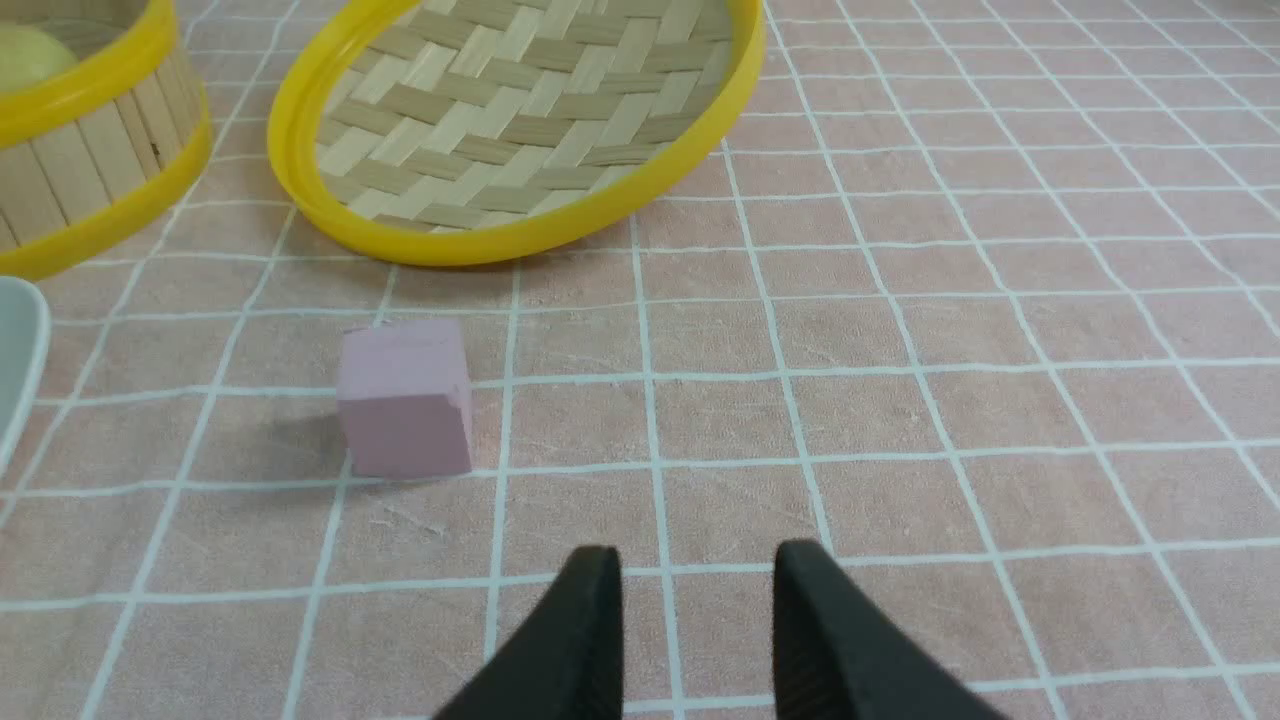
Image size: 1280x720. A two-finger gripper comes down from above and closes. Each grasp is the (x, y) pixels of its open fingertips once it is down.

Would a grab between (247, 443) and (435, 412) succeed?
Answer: No

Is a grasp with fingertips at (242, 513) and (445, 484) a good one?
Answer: No

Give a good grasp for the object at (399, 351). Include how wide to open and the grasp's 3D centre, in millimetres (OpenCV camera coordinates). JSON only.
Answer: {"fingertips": [[322, 426], [505, 411]], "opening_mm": 57, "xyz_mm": [-78, 13, 288]}

